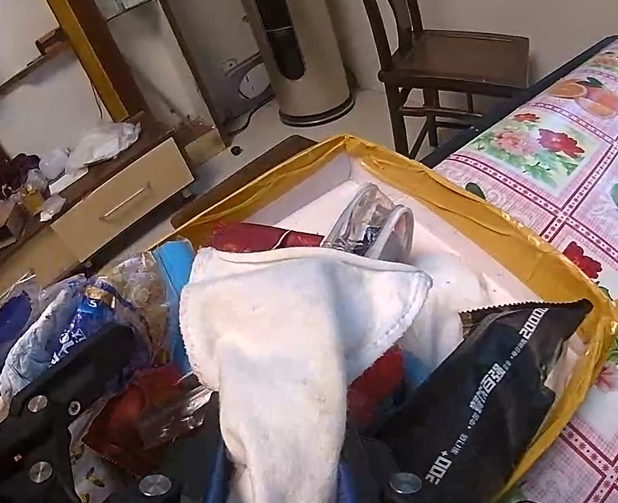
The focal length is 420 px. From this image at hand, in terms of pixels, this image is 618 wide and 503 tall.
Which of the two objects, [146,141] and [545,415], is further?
[146,141]

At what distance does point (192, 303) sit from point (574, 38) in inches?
57.40

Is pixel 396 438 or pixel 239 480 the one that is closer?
pixel 239 480

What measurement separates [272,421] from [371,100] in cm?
209.1

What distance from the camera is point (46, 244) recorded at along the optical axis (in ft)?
4.481

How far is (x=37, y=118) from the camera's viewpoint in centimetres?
151.3

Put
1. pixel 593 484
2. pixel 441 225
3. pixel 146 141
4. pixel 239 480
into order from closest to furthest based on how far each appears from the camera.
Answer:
pixel 239 480
pixel 593 484
pixel 441 225
pixel 146 141

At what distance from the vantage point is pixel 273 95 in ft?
7.188

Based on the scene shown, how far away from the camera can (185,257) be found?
0.214 metres

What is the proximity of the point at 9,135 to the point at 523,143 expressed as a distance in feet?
6.287

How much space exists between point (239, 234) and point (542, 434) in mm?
189

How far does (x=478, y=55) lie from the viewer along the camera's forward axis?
3.595ft

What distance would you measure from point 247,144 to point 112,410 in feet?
6.277

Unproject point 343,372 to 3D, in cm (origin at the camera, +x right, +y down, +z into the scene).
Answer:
(0.9, 3.1, 10.5)

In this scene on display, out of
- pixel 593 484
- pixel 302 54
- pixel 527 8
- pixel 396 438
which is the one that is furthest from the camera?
pixel 302 54

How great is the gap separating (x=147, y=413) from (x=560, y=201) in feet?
0.976

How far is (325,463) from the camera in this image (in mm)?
88

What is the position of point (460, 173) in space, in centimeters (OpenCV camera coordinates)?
(11.8, -6.2, 30.9)

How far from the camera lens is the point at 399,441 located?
0.129m

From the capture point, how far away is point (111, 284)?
0.147 metres

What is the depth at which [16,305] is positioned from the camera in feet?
0.433

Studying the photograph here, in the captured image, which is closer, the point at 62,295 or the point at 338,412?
the point at 338,412

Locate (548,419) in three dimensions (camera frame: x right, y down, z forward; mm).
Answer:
(99, 65, 141)
